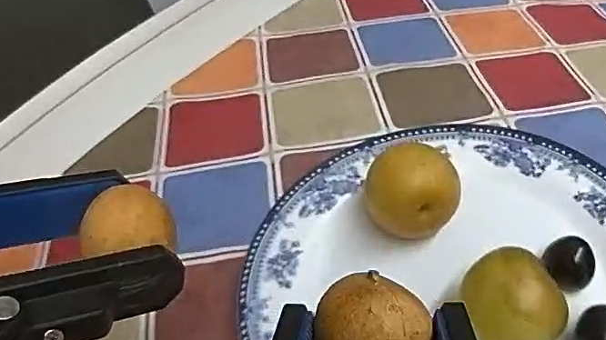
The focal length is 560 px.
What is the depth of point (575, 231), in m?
0.28
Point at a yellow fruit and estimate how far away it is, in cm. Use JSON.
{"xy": [411, 185], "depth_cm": 26.7}
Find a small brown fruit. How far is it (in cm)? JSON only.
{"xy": [128, 215], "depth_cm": 13.7}
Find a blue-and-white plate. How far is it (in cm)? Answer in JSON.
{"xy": [528, 189], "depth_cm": 30.7}
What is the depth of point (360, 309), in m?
0.11
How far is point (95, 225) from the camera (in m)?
0.14
